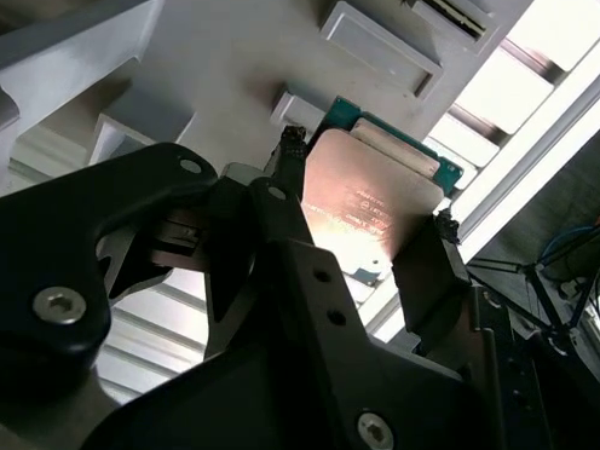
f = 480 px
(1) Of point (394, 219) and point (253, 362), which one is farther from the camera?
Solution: point (394, 219)
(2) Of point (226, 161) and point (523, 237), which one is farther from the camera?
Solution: point (523, 237)
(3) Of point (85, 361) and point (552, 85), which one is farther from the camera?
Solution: point (552, 85)
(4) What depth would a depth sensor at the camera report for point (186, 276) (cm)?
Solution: 31.4 centimetres
